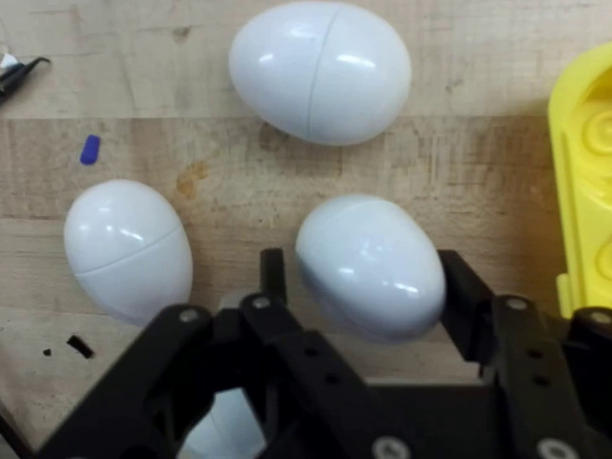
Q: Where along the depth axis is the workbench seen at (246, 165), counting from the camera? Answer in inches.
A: ~7.7 inches
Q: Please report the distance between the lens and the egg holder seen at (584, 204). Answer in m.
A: ~0.151 meters
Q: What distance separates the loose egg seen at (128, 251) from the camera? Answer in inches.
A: ~6.6 inches
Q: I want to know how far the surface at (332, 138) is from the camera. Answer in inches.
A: ~6.1 inches
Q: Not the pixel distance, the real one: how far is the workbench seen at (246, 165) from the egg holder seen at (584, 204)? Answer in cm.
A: ~12.1 centimeters
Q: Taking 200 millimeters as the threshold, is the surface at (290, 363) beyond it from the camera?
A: no
